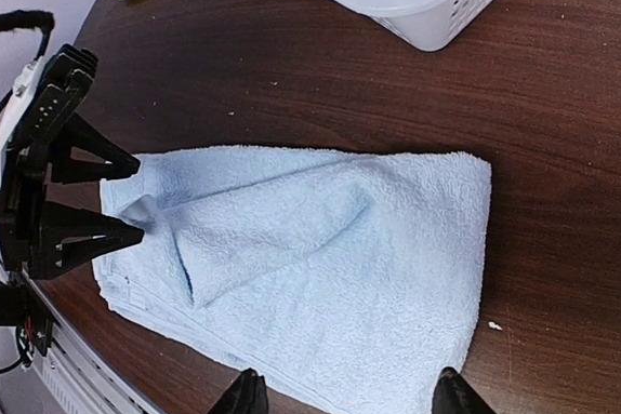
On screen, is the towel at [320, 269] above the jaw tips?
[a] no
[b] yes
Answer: b
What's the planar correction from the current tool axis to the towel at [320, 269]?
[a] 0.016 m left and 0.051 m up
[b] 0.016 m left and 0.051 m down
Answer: b
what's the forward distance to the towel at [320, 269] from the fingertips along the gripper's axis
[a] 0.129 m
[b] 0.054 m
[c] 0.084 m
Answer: a
